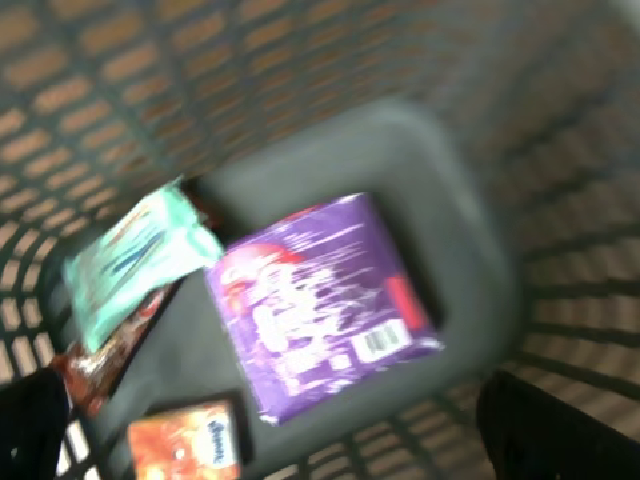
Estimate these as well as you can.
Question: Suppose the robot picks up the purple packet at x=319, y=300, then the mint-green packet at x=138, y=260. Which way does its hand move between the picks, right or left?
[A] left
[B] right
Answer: A

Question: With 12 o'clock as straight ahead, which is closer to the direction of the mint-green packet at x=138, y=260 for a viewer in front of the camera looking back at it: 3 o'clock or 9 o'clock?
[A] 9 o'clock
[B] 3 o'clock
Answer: B

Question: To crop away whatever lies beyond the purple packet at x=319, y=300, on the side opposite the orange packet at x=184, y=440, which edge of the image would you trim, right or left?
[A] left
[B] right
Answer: B

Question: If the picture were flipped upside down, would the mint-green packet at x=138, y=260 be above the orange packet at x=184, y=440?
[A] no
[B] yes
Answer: A

